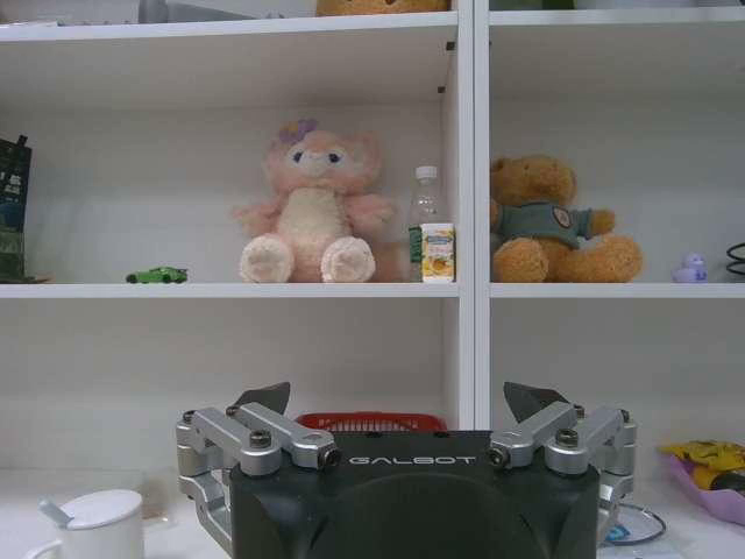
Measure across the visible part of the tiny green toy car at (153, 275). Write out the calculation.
Physical size ≈ 8.1 cm
Edge pixels: (127, 275), (186, 275)
Size in pixels = 186 - 127 = 59 px
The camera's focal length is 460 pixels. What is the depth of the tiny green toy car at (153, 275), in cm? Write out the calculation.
Depth = focal length * physical size / size in pixels = 460 * 8.1 / 59 = 63.2 cm
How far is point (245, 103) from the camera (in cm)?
80.4
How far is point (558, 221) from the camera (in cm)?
68.9
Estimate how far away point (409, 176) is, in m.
0.81
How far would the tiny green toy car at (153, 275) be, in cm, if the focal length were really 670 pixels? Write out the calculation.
Depth = focal length * physical size / size in pixels = 670 * 8.1 / 59 = 92.0 cm
